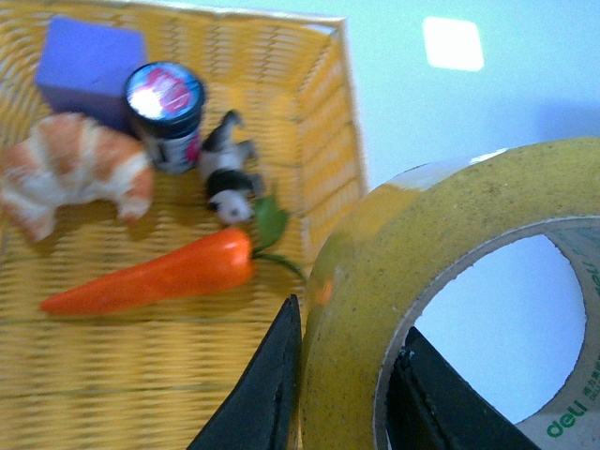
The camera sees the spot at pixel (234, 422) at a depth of 6.0cm.
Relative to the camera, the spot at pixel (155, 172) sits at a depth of 29.6cm.
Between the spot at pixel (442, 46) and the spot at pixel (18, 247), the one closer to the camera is the spot at pixel (18, 247).
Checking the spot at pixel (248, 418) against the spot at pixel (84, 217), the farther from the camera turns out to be the spot at pixel (84, 217).
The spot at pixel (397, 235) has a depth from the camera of 7.1cm.
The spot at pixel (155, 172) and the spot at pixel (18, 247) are 10.8cm apart.
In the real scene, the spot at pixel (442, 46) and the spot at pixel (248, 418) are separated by 45.7cm, point to point.
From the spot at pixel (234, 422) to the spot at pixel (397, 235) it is 4.3cm.
